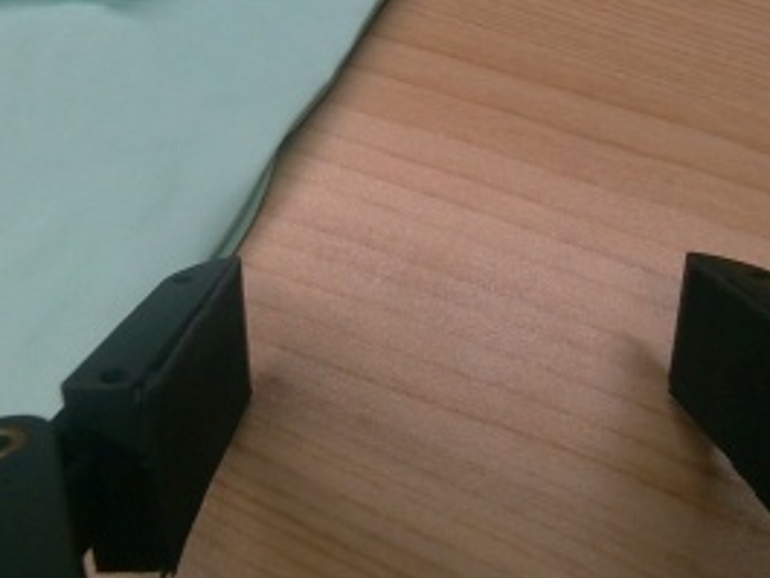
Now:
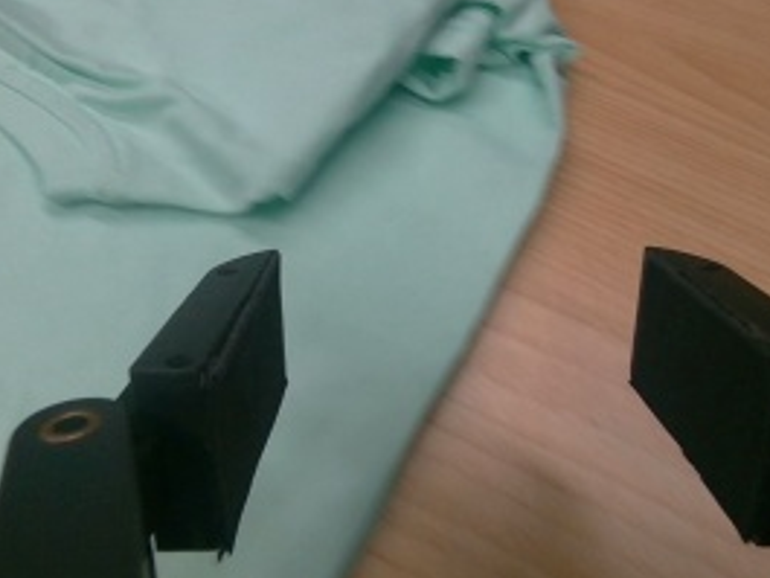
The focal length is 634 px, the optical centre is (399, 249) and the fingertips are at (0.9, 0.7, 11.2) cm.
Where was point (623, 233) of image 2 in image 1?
out of view
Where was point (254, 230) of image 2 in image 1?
[121, 6]
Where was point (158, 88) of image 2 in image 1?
out of view
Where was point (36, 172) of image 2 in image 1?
out of view
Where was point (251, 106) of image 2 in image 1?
out of view
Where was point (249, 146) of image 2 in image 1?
out of view
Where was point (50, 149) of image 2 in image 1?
out of view
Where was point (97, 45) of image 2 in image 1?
out of view
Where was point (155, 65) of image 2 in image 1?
out of view
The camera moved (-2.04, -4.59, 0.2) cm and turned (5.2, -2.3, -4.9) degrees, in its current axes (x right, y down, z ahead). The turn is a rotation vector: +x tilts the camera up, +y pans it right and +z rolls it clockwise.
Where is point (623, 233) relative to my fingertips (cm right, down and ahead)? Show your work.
In image 1: out of view, so can't triangulate
Estimated depth ≈ 16.0 cm
Right of the camera = (x - centre x) · depth / focal length = (623 - 399) · 16.0 / 634 = 5.7 cm
Down from the camera = (y - centre y) · depth / focal length = (233 - 249) · 16.0 / 634 = -0.4 cm
Offset = (right, down, depth) - fingertips = (5.7, -0.4, 16.0) - (0.9, 0.7, 11.2) = (4.8, -1.1, 4.8) cm
Between the fingers? no
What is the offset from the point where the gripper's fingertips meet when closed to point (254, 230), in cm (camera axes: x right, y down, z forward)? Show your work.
In image 1: (121, 6)
Lens distortion: small
With the camera's turn undone = (121, 6) rotated by (-5.2, 2.3, 4.9) degrees = (177, 53)
Parallax in y = 53 - 230 = -177 px
Pixels from centre = 53 - 249 = -196 px
Depth = (focal length · move down - pixels from centre · move ahead) / parallax = (634 · (-4.59) - (-196) · 0.2) / (-177) = (-2910.06 - (-39.2)) / (-177) = -2870.86 / (-177) = 16.2 cm
Right of the camera = (x - centre x) · depth / focal length = (254 - 399) · 16.2 / 634 = -3.7 cm
Down from the camera = (y - centre y) · depth / focal length = (230 - 249) · 16.2 / 634 = -0.5 cm
Offset = (right, down, depth) - fingertips = (-3.7, -0.5, 16.2) - (0.9, 0.7, 11.2) = (-4.6, -1.2, 5.0) cm
Between the fingers? no
